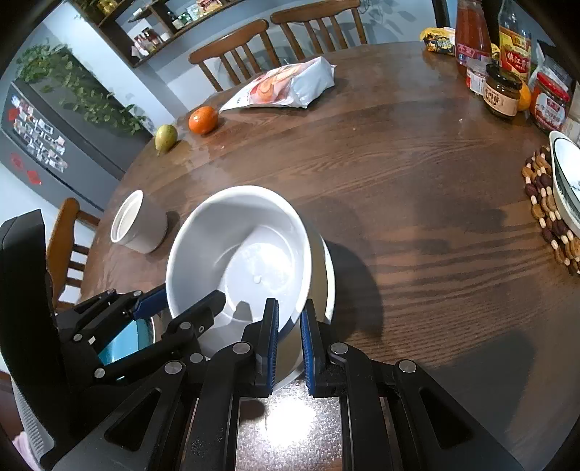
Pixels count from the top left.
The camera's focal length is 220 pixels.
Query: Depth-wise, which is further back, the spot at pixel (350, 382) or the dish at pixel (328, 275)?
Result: the dish at pixel (328, 275)
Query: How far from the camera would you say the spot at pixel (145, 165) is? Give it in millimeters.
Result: 475 millimeters
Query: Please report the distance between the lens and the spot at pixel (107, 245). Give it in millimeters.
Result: 390 millimeters
